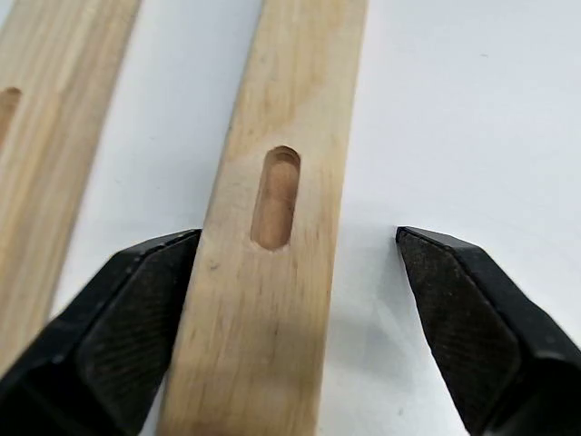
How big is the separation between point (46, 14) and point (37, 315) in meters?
0.14

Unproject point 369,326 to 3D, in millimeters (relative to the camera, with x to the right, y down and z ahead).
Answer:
(25, 34, 94)

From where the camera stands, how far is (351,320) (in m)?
0.10

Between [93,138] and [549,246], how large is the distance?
0.614 feet

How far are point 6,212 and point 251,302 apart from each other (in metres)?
0.10

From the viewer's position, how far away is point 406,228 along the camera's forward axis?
0.09 m

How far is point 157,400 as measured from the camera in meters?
0.07

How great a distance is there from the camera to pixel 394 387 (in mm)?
90

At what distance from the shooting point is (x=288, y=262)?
0.253 ft

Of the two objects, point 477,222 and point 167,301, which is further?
point 477,222

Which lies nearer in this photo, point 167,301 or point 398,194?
point 167,301

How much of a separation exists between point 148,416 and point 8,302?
71mm

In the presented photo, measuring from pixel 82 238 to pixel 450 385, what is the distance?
135 millimetres

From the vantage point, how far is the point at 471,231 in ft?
0.33

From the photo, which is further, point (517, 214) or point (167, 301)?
point (517, 214)

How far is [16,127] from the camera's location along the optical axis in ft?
0.36

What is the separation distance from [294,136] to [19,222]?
107mm

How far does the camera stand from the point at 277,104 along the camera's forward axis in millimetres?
89

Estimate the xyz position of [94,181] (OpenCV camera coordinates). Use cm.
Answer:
(-8.5, -1.9, 11.6)

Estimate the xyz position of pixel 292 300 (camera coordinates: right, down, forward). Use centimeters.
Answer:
(-0.1, 2.0, 7.6)

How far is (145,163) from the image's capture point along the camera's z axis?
0.12 m
